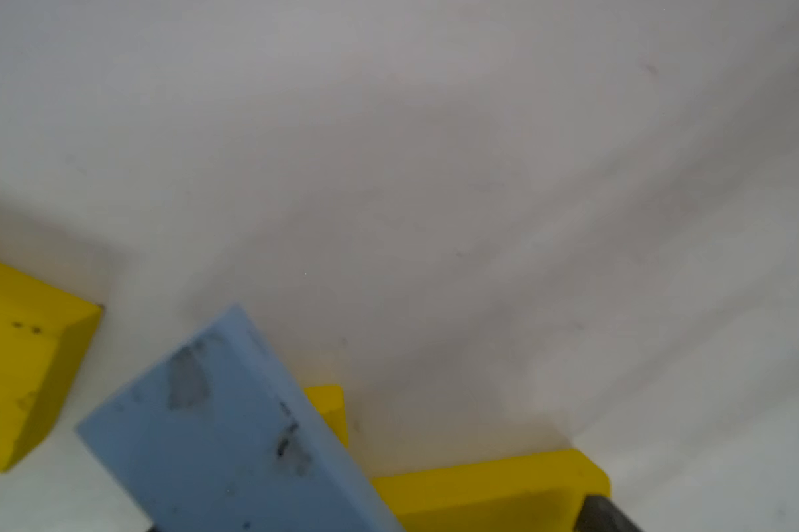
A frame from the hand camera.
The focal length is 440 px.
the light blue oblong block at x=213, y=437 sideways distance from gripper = 2.8 centimeters left
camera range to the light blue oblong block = 6.8 centimeters
